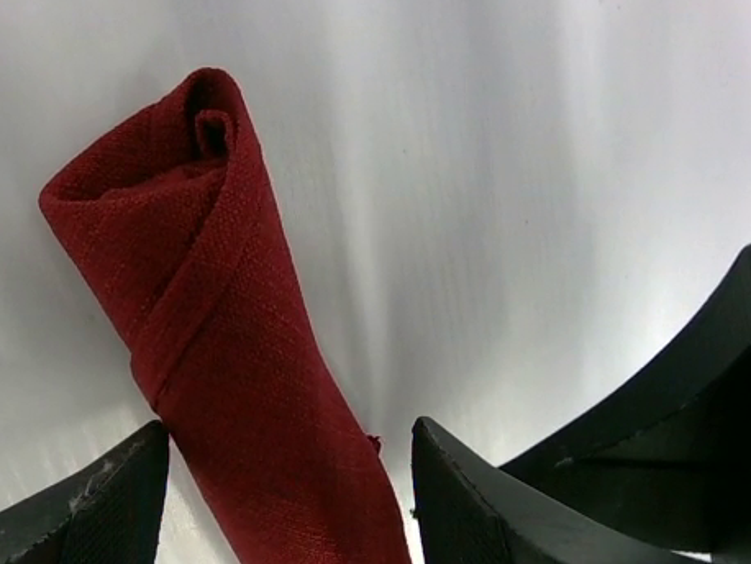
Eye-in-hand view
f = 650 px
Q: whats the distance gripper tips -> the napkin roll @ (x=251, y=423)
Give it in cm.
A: 1.0 centimeters from the fingertips.
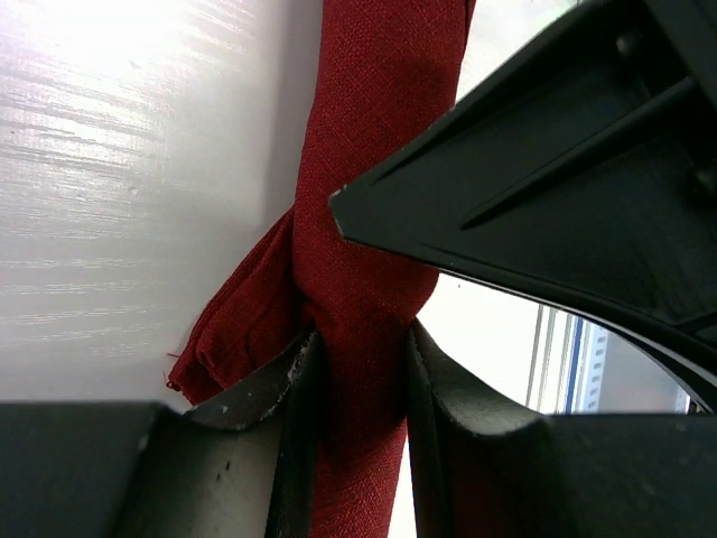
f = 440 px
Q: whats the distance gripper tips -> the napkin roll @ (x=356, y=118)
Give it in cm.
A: 6.7 centimeters from the fingertips.
